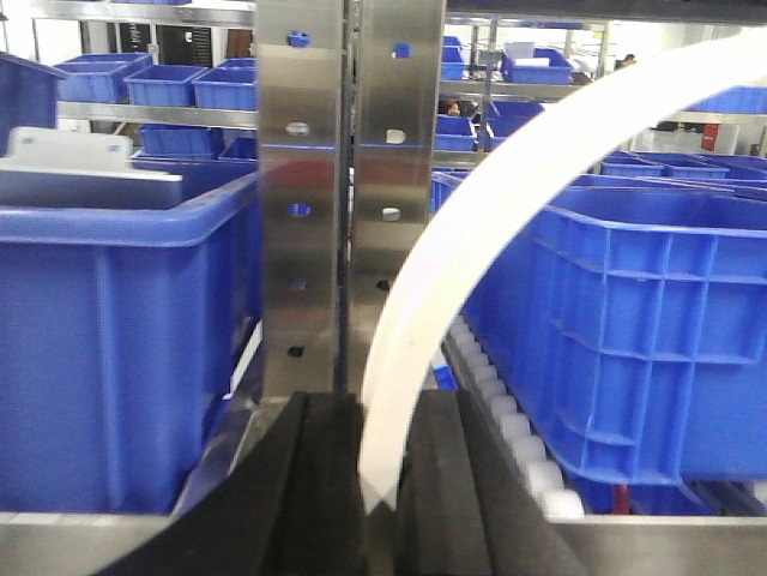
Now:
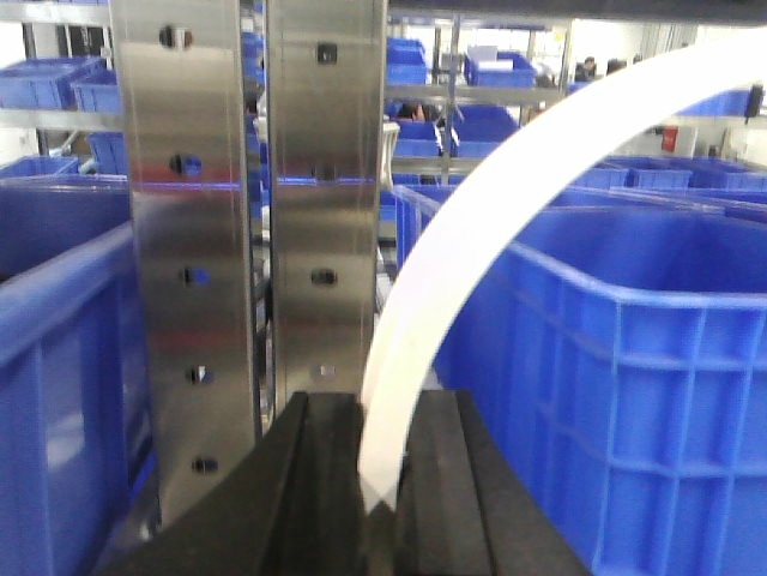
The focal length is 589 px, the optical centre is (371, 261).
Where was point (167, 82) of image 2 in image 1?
[290, 67]
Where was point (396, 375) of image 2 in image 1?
moved
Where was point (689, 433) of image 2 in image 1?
[661, 330]
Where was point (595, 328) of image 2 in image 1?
[592, 252]
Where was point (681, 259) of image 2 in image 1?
hidden
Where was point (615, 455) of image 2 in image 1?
[604, 346]
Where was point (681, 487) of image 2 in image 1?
[654, 368]
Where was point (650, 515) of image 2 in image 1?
[631, 393]
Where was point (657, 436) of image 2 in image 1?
[637, 331]
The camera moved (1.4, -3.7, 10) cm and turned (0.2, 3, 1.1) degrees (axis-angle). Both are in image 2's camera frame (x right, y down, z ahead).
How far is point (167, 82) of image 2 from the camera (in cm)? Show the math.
Same point in image 1: (290, 67)
Lens distortion: small
Without the rotation = (290, 67) rotated by (-0.2, -3, -1.1) degrees = (255, 69)
Parallax in x = 255 - 167 = 88 px
Pixels from centre = 255 - 371 = -116 px
Depth = (focal length * move right - pixels from centre * move ahead) / parallax = (589 * 1.4 - (-116) * 10) / 88 = (824.6 - (-1160)) / 88 = 1984.6 / 88 = 22.6 cm
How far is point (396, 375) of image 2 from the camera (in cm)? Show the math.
Same point in image 1: it moved, so can't triangulate
Estimated depth ~ 9.2 cm
